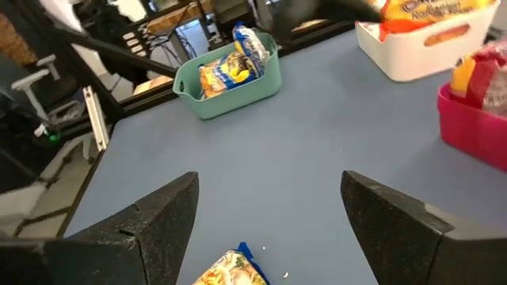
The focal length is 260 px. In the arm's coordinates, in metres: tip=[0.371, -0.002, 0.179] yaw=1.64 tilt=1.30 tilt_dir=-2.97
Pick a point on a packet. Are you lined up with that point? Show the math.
Packet: at (230, 72)
Where the gripper would land if lowered vertically: below the picture
Error right in the picture ≈ -0.083 m
Error up in the picture ≈ 0.378 m
Picture right, in the arm's axes = (cos(yaw), sin(yaw)) = (cos(1.64), sin(1.64)) = (-0.069, 0.998)
Picture up, in the arm's axes = (-sin(yaw), cos(yaw)) = (-0.998, -0.069)
Move = error right · picture right + error up · picture up = -0.083 · (-0.069, 0.998) + 0.378 · (-0.998, -0.069) = (-0.372, -0.109) m
Target = tip + move = (0.371, -0.002) + (-0.372, -0.109) = (-0.001, -0.111) m
Length of the move = √((-0.372)² + (-0.109)²) = 0.388 m
Lined up (within 0.02 m)? 0.388 ≥ 0.02, so no
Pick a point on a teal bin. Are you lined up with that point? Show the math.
Teal bin: at (259, 89)
Where the gripper would land if lowered vertically: below the picture
Error right in the picture ≈ -0.042 m
Error up in the picture ≈ 0.362 m
Picture right, in the arm's axes = (cos(yaw), sin(yaw)) = (cos(1.64), sin(1.64)) = (-0.069, 0.998)
Picture up, in the arm's axes = (-sin(yaw), cos(yaw)) = (-0.998, -0.069)
Move = error right · picture right + error up · picture up = -0.042 · (-0.069, 0.998) + 0.362 · (-0.998, -0.069) = (-0.358, -0.067) m
Target = tip + move = (0.371, -0.002) + (-0.358, -0.067) = (0.013, -0.069) m
Length of the move = √((-0.358)² + (-0.067)²) = 0.364 m
Lined up (within 0.02 m)? 0.364 ≥ 0.02, so no
